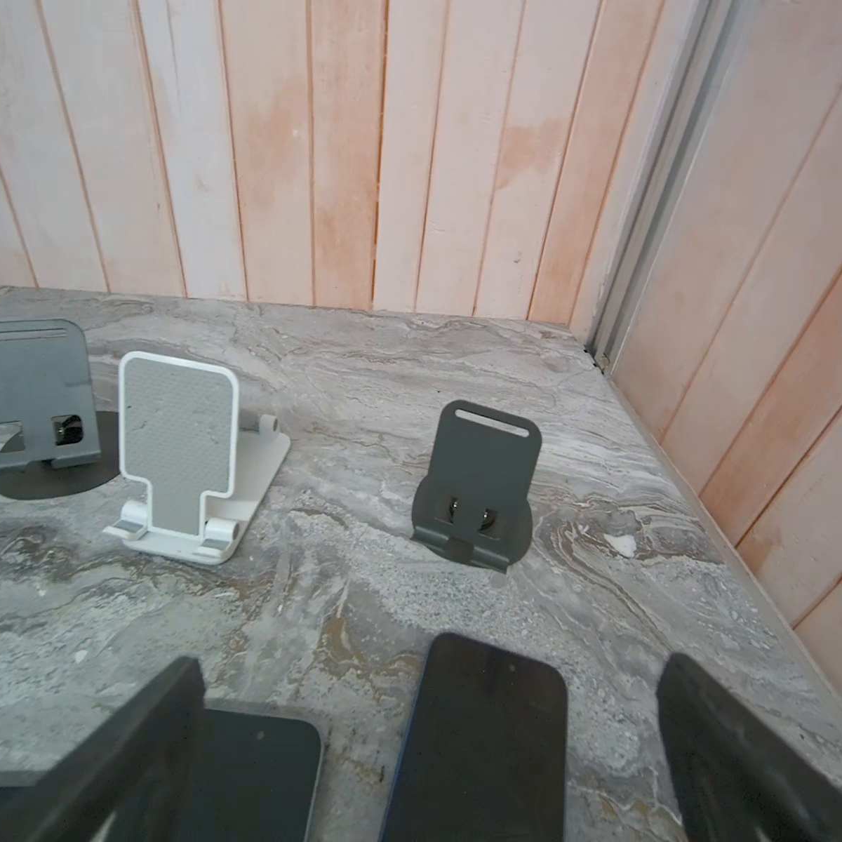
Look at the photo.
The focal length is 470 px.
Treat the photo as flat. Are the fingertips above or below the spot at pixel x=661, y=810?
above
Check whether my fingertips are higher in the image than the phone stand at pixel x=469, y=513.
no
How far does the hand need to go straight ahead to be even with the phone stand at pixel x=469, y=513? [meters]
0.160
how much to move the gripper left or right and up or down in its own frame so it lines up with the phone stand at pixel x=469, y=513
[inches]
right: 1.0, then down: 3.4
